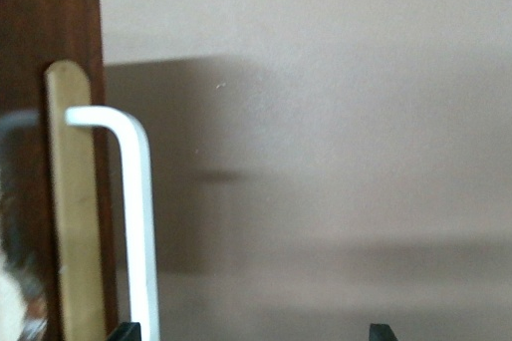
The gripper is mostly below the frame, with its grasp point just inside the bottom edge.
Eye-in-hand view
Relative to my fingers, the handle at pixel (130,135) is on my left.
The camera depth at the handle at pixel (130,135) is 15.9cm.
